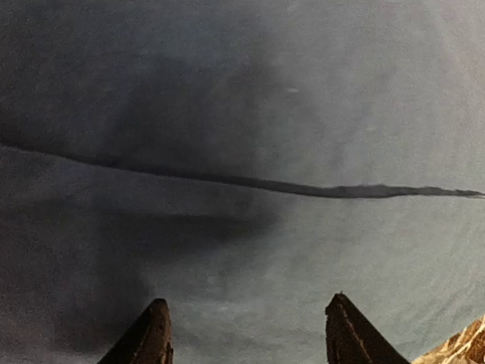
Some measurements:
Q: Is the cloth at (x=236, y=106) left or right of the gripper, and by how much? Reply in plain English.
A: The arm's lateral step to align the jaws with the cloth at (x=236, y=106) is 0.5 centimetres left.
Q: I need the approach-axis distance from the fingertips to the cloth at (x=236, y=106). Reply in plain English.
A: Along the tool axis, the cloth at (x=236, y=106) sits beyond the tool tip by 4.0 centimetres.
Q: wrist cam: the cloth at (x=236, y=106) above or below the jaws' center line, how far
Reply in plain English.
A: The gripper's vertical error to the cloth at (x=236, y=106), expressed in its own frame, is 5.0 centimetres up.
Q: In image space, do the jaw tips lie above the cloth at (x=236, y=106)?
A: No.
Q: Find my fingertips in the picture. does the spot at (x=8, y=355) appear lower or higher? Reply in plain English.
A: In the picture, the spot at (x=8, y=355) appears lower than the fingertips.
